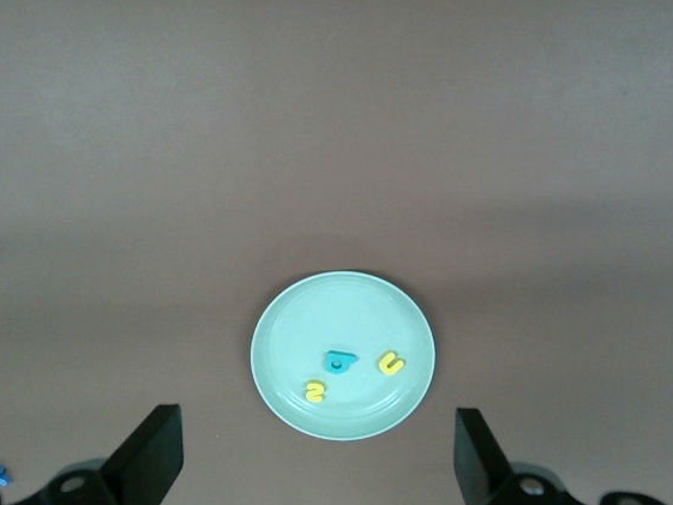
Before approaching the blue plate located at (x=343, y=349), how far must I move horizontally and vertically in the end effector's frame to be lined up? Right 0.3 centimetres, down 9.3 centimetres
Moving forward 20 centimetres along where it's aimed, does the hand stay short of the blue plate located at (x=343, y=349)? Yes
